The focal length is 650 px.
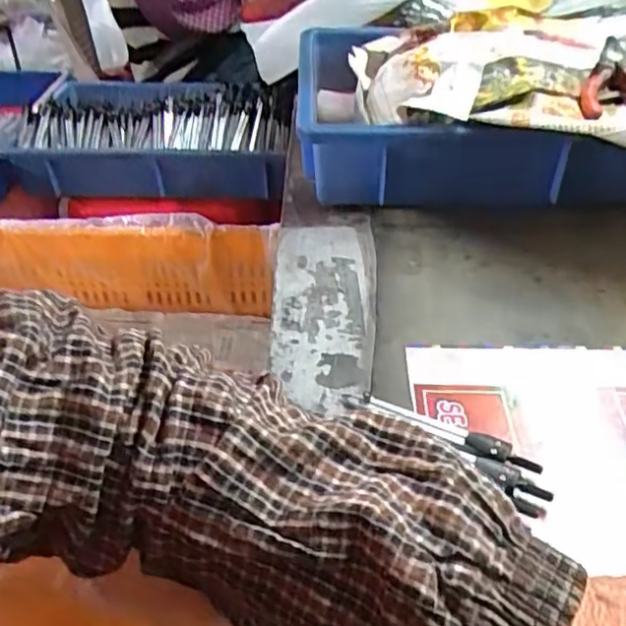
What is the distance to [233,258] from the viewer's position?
0.784 metres

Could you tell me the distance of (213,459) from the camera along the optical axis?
0.797 feet

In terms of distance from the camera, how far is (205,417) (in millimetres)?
261

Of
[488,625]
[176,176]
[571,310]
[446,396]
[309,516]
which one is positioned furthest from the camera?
[176,176]

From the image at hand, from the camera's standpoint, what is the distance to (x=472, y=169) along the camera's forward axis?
53.9 centimetres

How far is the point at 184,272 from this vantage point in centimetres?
80.0

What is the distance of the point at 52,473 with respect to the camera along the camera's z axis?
25.5 cm

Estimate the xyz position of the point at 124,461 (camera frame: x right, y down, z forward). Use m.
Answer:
(-0.075, 0.059, 0.261)

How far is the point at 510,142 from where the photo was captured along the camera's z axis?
506 millimetres

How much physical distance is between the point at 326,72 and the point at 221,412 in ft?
1.842

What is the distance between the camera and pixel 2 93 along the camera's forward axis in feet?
3.752

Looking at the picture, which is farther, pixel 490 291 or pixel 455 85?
pixel 455 85

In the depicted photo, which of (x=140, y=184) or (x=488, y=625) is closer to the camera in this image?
(x=488, y=625)

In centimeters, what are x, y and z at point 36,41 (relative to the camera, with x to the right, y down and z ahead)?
(-107.2, -105.3, 259.2)

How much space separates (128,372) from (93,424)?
0.085 ft

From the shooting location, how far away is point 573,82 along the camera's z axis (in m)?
0.524

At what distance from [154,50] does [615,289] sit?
41.52 inches

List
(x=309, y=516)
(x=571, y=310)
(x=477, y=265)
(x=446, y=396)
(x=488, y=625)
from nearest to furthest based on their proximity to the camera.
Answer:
(x=488, y=625) → (x=309, y=516) → (x=446, y=396) → (x=571, y=310) → (x=477, y=265)

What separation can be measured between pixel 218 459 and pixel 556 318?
0.286 metres

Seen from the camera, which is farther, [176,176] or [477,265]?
[176,176]

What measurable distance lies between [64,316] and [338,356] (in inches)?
7.24

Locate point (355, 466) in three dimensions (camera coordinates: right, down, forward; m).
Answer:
(0.017, 0.062, 0.260)

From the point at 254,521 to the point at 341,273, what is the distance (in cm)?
28.1
